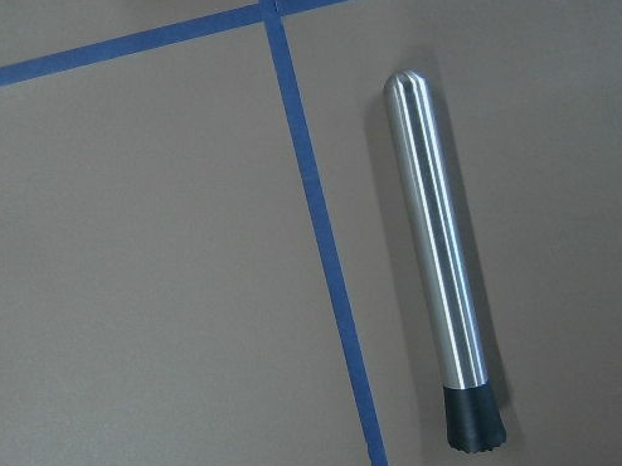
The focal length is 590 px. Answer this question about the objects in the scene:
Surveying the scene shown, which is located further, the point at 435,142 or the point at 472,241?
the point at 472,241

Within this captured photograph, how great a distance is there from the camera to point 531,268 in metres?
0.337

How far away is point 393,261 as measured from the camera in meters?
0.334

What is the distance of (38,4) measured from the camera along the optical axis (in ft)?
1.024

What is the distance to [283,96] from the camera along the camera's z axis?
1.057 feet

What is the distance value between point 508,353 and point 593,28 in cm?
18.7

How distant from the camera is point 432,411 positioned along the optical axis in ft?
1.125

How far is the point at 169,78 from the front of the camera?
31.9 cm

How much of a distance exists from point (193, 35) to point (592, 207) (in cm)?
24.2

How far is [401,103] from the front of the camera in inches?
12.21

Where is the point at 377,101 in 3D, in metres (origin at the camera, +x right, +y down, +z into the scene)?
(0.036, -0.073, 0.325)

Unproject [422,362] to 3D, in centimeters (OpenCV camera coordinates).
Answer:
(6.4, 7.5, 34.0)

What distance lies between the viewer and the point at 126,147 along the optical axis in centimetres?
32.1

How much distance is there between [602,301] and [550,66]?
13.7 centimetres

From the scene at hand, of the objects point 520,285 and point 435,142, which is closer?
point 435,142

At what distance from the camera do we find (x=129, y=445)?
0.338m

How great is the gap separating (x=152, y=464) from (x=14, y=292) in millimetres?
127

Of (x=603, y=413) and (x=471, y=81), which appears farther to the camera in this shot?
(x=603, y=413)

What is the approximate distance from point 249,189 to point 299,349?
96mm

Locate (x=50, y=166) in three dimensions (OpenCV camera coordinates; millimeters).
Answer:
(-144, -37, 321)

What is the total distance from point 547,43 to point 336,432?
249 millimetres
